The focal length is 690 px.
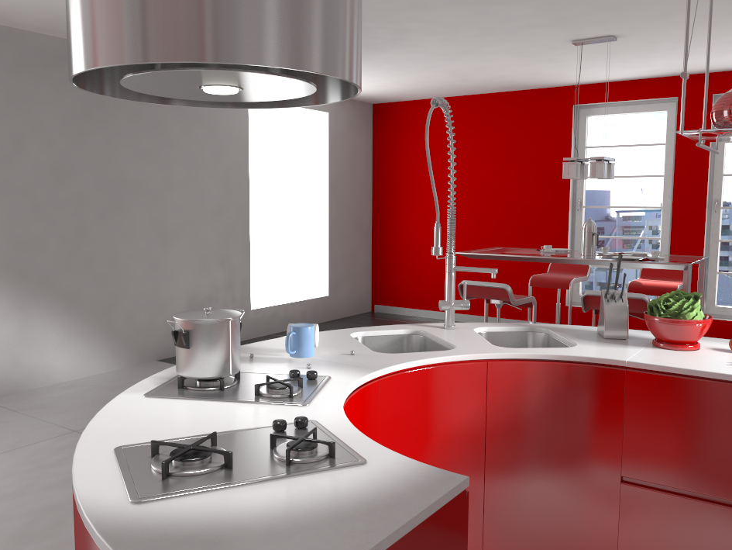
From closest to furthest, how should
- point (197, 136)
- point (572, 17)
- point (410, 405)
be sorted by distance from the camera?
point (410, 405) < point (572, 17) < point (197, 136)

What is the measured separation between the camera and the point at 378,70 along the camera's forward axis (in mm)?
6337

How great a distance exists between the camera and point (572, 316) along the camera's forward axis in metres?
7.34

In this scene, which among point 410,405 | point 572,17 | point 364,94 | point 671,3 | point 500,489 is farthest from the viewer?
point 364,94

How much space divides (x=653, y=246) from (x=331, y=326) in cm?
347

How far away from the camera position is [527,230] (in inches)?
297

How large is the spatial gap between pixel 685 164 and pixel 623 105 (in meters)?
0.87

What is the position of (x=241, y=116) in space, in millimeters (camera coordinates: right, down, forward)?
(-1215, -1539, 6675)

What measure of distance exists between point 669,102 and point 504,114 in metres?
1.66

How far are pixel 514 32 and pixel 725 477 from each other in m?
3.65

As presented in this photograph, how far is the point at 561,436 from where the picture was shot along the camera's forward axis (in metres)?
2.40

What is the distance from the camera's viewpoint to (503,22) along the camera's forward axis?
4.63 meters

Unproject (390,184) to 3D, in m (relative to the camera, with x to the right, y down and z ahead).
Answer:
(0.30, -1.12, 8.48)

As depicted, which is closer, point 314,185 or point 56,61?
point 56,61

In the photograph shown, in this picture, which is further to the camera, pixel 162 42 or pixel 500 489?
pixel 500 489

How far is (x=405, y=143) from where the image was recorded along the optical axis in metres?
8.31

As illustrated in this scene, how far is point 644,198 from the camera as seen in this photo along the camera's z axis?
6.96 m

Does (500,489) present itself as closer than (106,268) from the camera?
Yes

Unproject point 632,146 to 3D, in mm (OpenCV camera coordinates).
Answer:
(2689, -1298, 6974)

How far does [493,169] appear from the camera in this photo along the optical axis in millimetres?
7706

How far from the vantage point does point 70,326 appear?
531 cm

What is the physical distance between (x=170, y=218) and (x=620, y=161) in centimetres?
450

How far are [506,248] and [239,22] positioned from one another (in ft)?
16.1
